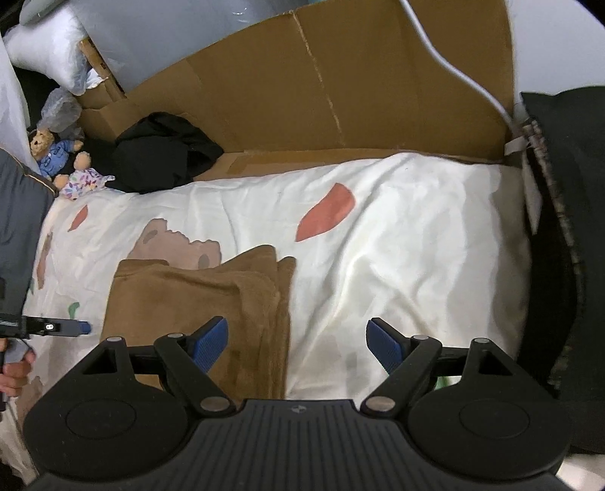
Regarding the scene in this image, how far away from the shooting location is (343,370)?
20.5 centimetres

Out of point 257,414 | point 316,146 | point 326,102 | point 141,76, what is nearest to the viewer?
point 257,414

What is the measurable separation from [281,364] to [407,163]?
24.6cm

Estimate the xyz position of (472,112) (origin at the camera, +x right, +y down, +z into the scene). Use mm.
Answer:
(195, -165, 245)

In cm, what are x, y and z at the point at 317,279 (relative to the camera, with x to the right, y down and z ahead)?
(1.5, 2.2, 25.8)

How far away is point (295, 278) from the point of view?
268mm

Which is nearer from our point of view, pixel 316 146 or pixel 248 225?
pixel 248 225

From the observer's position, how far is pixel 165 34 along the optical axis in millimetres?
363

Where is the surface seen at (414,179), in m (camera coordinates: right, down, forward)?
(0.120, -0.081, 0.271)

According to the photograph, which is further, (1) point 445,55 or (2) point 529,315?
(1) point 445,55

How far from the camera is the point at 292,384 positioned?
21.0 centimetres

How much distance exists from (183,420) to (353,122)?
38.6 cm

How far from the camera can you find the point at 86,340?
1.101 ft

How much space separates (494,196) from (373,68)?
7.74 inches

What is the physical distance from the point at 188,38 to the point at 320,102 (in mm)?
299

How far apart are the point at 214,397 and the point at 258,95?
16.74 inches

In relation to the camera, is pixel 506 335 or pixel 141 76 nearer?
pixel 506 335

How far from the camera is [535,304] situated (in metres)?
0.157

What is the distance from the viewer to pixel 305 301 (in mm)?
249

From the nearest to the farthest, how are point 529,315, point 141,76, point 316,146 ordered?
1. point 529,315
2. point 316,146
3. point 141,76

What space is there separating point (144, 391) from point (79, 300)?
0.526 m

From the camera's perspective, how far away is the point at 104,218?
19.94 inches

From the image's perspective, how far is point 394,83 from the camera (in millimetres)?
270
